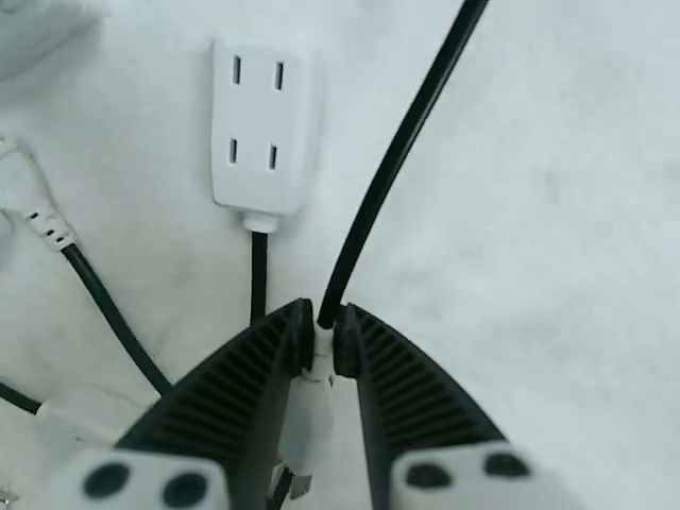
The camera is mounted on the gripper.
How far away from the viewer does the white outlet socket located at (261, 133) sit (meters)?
0.150 meters
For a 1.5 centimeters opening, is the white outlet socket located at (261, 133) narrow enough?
nope
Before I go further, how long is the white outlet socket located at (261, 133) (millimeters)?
59 millimeters
